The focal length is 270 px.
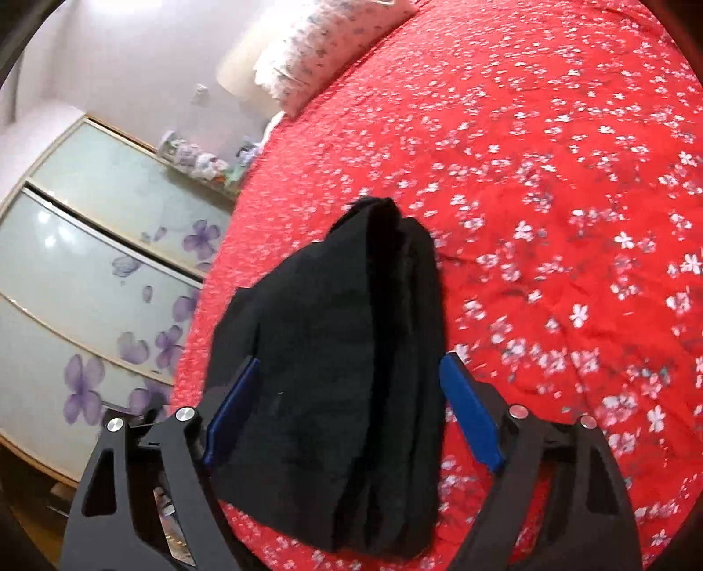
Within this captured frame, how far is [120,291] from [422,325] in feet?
6.32

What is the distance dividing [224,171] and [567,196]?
7.363 ft

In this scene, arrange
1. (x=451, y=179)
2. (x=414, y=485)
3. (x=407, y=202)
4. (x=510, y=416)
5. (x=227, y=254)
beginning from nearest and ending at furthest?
(x=510, y=416) < (x=414, y=485) < (x=451, y=179) < (x=407, y=202) < (x=227, y=254)

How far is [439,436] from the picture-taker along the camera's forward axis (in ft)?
0.36

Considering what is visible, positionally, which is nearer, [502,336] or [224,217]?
[502,336]

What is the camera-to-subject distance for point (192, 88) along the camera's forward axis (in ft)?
4.33

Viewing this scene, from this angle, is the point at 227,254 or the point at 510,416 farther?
the point at 227,254

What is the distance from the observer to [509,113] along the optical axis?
163 mm

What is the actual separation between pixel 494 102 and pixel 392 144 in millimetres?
133

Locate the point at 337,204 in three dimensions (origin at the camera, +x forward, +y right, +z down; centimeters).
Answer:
(32.5, -1.7, -10.2)

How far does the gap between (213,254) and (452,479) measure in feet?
7.10

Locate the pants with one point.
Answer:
(342, 374)

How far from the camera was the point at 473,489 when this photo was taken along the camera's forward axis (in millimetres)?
85

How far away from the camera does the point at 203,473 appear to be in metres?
0.05

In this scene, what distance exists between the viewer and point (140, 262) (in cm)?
145.9

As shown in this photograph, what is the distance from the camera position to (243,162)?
5.357 feet

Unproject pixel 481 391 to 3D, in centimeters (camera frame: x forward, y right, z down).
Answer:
(8.1, 4.5, 3.5)

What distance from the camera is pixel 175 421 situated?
6.2 cm
